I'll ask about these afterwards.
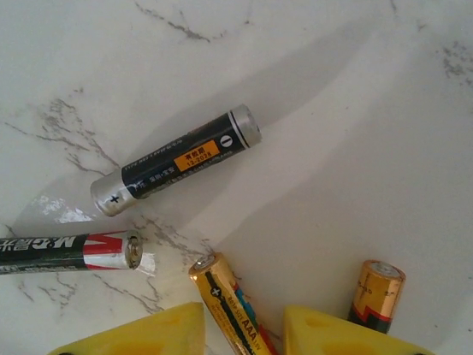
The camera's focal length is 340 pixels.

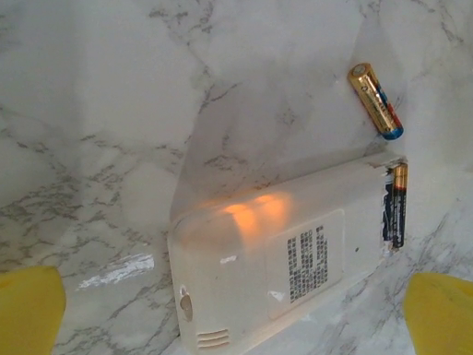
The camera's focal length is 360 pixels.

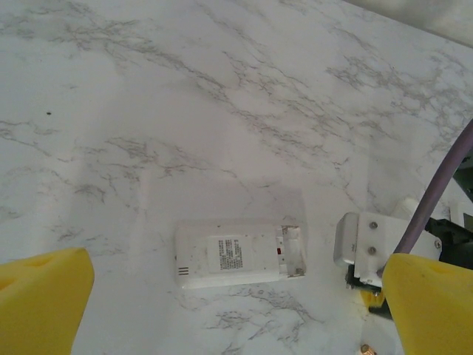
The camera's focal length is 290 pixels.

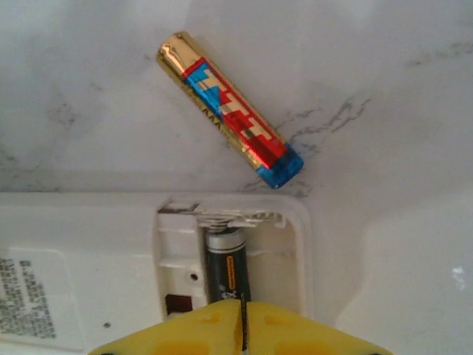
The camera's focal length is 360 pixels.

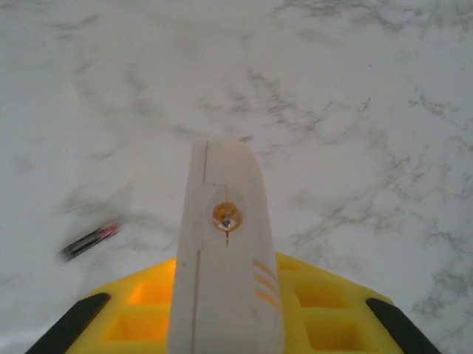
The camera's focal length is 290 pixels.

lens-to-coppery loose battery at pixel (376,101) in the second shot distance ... 160mm
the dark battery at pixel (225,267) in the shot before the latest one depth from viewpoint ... 87mm
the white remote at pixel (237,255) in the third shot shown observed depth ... 260mm
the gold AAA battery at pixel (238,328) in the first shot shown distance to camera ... 84mm
